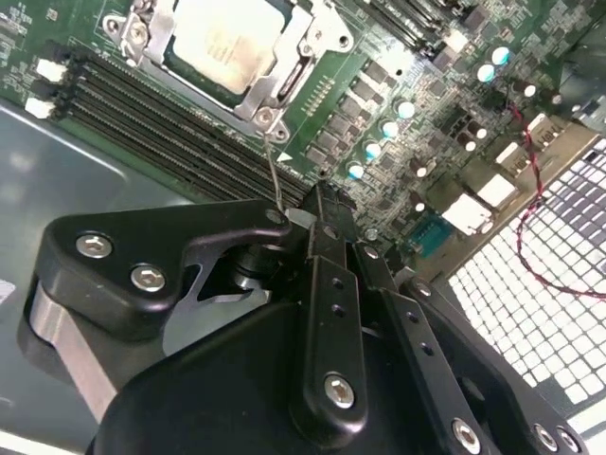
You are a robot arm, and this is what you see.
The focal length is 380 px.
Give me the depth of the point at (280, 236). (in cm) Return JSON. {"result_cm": 10.8}
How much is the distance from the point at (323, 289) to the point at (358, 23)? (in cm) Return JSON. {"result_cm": 14.4}
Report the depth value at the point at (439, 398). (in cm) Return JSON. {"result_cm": 6.9}
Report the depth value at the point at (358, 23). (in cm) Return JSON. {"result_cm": 17.6}
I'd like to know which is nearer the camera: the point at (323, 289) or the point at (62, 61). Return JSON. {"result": "point at (323, 289)"}
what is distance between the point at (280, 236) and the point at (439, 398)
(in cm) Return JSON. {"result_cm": 5.8}
